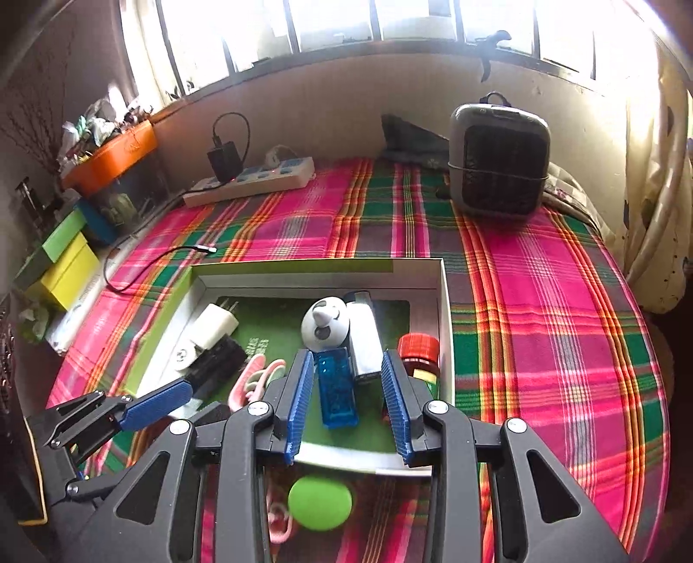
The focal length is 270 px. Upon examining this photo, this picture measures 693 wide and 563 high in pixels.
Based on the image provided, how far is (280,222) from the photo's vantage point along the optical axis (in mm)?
320

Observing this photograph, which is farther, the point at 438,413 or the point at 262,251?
the point at 262,251

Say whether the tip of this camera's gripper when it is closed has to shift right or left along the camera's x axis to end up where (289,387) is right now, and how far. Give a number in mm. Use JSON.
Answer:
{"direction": "left", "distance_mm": 21}

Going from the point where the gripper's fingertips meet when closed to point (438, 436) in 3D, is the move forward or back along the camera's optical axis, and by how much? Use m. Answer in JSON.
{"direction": "back", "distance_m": 0.060}

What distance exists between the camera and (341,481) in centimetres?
11.1

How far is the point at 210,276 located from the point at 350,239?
0.152m

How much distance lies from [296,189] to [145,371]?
32.8cm

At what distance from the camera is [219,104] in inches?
15.33

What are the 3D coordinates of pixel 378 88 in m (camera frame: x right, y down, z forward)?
(0.054, -0.331, 0.341)

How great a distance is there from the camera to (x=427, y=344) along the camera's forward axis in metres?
0.154

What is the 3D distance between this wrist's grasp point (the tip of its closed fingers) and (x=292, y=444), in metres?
0.061

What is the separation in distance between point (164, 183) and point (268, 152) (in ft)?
1.116

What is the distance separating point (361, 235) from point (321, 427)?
19.7cm

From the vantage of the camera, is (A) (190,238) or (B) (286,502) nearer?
(B) (286,502)

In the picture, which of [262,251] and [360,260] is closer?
[360,260]

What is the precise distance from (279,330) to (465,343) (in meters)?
0.147

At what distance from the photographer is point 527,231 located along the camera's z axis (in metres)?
0.256

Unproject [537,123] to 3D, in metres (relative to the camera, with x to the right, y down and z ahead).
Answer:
(0.196, -0.170, 0.177)

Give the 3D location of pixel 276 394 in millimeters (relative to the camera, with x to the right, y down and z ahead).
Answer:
(-25, 37, 88)

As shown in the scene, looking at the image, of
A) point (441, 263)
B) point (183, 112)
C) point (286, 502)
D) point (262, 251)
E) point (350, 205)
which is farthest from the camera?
point (183, 112)

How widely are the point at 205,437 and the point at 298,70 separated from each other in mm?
502

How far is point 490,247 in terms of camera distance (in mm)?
244

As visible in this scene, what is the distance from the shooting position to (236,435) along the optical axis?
65mm

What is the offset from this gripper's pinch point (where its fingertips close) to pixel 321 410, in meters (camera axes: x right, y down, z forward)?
(-0.016, 0.038, 0.025)

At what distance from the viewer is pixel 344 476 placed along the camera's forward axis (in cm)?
11.4

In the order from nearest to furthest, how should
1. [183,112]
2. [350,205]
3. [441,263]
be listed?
1. [441,263]
2. [350,205]
3. [183,112]

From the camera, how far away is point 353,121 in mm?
394
